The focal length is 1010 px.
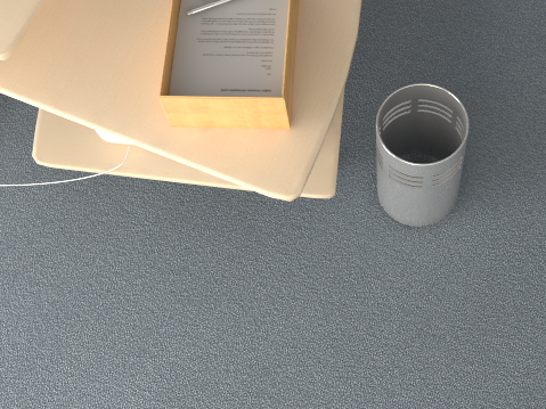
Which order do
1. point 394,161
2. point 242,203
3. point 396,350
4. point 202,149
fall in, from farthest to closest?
point 242,203, point 396,350, point 394,161, point 202,149

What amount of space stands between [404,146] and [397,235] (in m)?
0.23

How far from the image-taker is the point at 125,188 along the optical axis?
2673mm

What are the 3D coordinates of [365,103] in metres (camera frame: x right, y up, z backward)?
(0.25, 0.27, -2.70)

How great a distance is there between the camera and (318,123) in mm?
1871

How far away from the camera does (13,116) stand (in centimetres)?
279

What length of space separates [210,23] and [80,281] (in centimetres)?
95

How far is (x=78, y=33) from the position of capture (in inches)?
78.7

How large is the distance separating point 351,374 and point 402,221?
0.41 metres

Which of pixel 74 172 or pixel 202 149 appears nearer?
pixel 202 149

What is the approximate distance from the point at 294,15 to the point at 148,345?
989mm

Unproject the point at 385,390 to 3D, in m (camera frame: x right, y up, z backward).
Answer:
(0.27, -0.44, -2.40)

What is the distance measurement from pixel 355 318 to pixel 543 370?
1.51 ft

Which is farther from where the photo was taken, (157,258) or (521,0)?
(521,0)

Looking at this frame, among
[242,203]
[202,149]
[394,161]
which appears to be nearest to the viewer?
[202,149]

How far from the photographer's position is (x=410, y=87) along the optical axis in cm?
230

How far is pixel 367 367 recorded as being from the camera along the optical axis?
2426mm

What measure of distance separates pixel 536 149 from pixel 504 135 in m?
0.09

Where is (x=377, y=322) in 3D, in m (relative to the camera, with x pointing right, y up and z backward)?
(0.26, -0.29, -2.46)

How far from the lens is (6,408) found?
2.48 metres

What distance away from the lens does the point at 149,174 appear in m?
2.37

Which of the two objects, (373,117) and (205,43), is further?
(373,117)

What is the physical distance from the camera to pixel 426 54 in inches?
108
